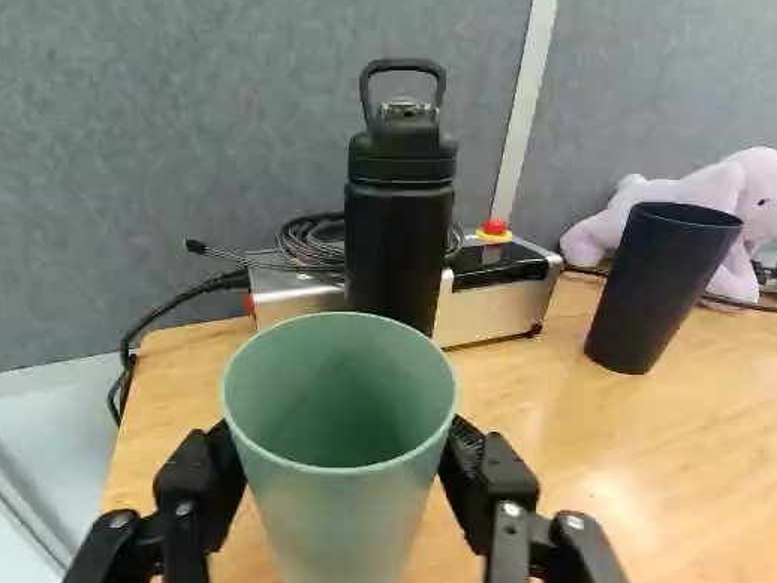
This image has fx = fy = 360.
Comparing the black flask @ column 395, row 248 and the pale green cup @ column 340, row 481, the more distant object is the black flask.
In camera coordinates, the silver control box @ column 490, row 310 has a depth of 41.3 cm.
